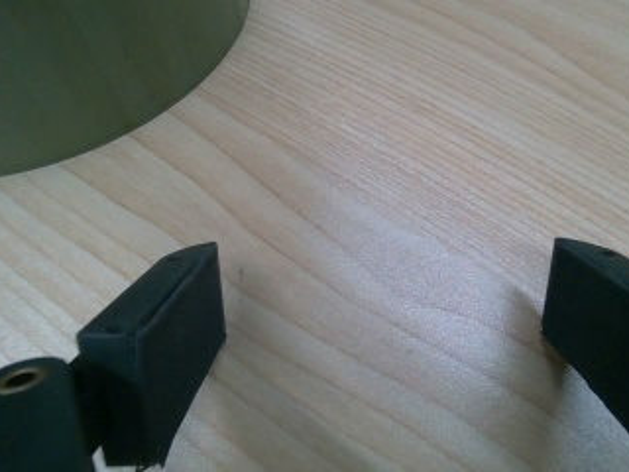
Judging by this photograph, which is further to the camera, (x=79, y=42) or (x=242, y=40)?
(x=242, y=40)

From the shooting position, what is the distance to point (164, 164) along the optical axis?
0.13 metres

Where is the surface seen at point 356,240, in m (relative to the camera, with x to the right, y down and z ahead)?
(0.011, 0.001, 0.113)

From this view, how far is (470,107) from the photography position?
13.4cm

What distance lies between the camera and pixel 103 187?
5.05 inches

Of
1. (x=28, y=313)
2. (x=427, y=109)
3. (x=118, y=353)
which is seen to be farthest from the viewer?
(x=427, y=109)

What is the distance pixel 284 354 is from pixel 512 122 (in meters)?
0.10

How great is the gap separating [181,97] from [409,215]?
0.08m

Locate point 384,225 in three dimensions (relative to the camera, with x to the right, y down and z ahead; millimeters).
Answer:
(19, -3, 115)

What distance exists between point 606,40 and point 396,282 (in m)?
0.12

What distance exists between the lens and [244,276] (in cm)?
11.1

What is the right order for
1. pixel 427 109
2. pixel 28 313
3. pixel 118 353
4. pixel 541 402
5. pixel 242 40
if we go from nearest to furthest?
pixel 118 353, pixel 541 402, pixel 28 313, pixel 427 109, pixel 242 40

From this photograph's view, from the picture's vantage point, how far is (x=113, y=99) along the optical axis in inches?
4.98

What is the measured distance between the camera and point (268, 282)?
11.0cm

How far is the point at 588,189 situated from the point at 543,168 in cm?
1.4

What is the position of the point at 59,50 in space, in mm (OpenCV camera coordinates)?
(-54, -40, 95)

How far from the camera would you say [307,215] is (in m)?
0.12

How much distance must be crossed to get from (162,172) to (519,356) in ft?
0.36

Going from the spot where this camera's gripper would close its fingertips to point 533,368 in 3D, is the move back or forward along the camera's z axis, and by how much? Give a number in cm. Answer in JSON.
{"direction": "back", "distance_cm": 1.7}

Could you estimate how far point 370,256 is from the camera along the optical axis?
0.11m

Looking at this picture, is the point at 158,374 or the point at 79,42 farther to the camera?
the point at 79,42

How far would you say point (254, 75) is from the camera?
147mm

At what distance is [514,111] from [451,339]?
0.258 feet

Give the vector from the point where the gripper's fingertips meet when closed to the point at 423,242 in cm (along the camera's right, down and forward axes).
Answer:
(1.1, -0.5, 0.0)

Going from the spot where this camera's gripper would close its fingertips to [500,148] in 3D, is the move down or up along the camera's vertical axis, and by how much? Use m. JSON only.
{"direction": "up", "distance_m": 0.033}

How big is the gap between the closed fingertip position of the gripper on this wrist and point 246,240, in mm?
36

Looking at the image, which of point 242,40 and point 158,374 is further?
point 242,40
